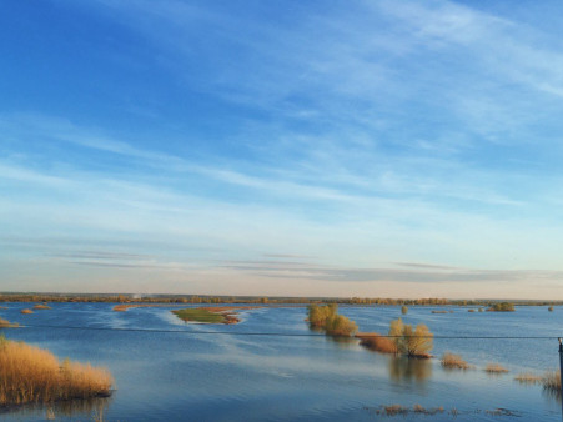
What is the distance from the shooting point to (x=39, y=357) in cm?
3210

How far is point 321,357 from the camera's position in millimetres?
53491

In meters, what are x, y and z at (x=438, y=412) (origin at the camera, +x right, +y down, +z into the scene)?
(9.33, 11.98, 30.66)

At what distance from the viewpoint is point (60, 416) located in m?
28.4

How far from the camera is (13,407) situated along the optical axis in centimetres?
2937

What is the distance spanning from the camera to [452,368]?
46382 millimetres

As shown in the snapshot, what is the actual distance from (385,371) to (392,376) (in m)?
2.54

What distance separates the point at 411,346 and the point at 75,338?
132 ft

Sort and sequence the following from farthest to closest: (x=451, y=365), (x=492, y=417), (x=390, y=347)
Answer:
(x=390, y=347)
(x=451, y=365)
(x=492, y=417)

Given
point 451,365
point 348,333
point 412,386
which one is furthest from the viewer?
point 348,333

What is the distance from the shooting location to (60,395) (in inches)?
1236

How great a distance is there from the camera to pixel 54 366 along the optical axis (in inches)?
1281

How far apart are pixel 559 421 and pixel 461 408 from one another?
5488 millimetres

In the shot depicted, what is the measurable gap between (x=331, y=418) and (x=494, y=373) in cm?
2138

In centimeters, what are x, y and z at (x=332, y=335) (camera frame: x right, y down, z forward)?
(763, 1844, 7747)

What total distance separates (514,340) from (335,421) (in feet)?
175

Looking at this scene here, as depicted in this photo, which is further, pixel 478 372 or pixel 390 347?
pixel 390 347

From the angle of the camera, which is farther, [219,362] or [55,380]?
[219,362]

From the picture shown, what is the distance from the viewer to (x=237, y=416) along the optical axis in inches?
1172

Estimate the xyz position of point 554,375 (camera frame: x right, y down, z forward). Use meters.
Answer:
(20.65, 12.44, 38.55)

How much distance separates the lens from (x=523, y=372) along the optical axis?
4508 centimetres

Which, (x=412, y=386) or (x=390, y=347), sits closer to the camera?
(x=412, y=386)

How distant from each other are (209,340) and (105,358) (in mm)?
19861
